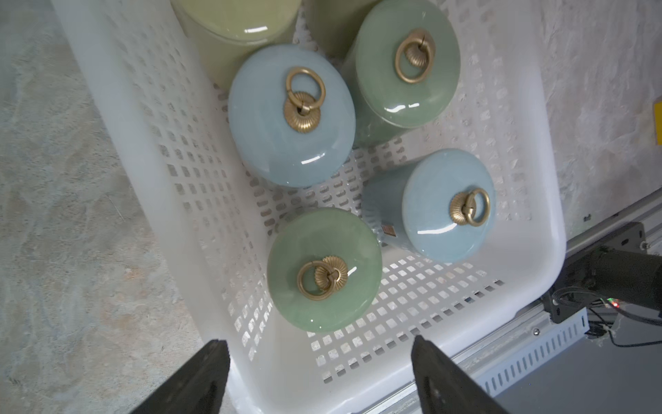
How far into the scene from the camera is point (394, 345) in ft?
0.56

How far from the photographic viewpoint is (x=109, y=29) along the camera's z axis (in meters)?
0.11

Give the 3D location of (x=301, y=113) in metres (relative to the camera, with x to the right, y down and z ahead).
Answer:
(-0.013, -0.054, 0.133)

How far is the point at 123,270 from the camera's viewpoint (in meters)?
0.20

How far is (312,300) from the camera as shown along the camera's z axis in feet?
0.49

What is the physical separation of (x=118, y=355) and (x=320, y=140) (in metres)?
0.25

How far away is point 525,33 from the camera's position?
0.17m

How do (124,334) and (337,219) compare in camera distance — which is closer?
(337,219)

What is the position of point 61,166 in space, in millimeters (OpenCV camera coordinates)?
(-214, -37, 189)

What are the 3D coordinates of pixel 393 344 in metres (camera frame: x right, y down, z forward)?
(0.052, 0.091, 0.172)

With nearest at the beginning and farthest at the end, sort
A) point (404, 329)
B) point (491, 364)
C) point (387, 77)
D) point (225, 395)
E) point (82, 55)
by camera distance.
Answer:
1. point (82, 55)
2. point (387, 77)
3. point (404, 329)
4. point (225, 395)
5. point (491, 364)

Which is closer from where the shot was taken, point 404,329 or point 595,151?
point 404,329

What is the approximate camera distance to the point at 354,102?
6.77 inches

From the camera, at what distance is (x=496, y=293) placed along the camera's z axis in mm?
184

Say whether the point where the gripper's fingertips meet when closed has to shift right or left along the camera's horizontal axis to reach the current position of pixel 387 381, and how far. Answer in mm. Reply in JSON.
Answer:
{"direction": "right", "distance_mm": 44}

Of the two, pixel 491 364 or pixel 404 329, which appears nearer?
pixel 404 329

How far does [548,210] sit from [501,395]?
27.8 cm

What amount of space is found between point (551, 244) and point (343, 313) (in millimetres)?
188

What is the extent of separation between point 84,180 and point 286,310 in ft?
0.66

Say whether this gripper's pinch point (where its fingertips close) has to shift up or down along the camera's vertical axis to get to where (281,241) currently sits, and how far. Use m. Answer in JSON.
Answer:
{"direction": "up", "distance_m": 0.034}

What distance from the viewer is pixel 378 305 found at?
199mm

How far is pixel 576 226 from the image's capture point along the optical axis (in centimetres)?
33.2

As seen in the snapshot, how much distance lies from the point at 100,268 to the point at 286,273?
6.98 inches

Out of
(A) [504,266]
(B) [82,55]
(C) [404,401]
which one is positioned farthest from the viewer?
(C) [404,401]

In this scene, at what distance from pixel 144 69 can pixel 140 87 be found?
0.049 ft

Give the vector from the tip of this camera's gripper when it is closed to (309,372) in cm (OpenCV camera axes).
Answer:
(-1.0, 5.4, 6.9)

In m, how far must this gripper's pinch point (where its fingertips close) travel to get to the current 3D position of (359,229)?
0.07
